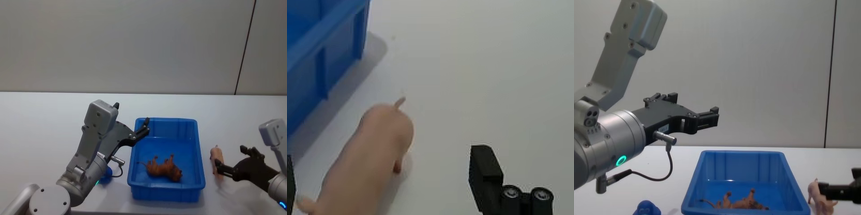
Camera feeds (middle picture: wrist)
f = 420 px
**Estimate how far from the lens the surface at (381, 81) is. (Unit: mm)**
Approx. 301 mm

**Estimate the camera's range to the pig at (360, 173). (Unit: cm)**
Approx. 19.9 cm

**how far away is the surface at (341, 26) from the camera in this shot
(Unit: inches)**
Approx. 9.1 in

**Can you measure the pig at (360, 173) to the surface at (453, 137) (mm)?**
Approx. 95 mm

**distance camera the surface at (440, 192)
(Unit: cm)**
Approx. 25.5 cm

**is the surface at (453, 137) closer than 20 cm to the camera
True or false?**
False

